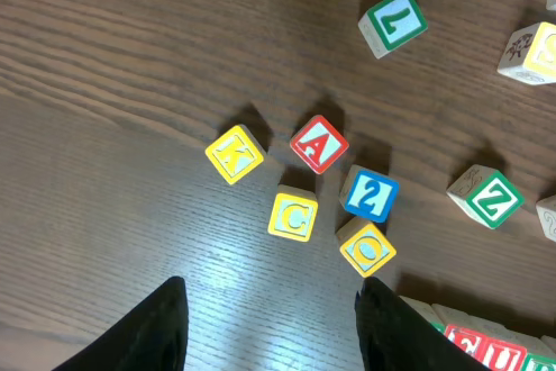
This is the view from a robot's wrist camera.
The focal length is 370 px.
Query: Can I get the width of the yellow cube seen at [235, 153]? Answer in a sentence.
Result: The estimated width of the yellow cube seen at [235, 153] is 3.3 cm.
